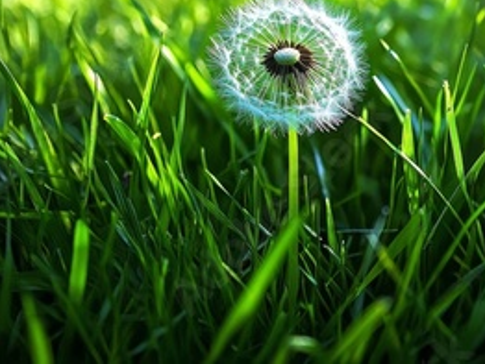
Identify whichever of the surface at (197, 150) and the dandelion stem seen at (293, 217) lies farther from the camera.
the surface at (197, 150)
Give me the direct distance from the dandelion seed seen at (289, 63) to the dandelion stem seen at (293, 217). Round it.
5 cm
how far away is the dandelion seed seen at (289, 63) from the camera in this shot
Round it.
39 cm
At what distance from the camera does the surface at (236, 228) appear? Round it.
40 cm
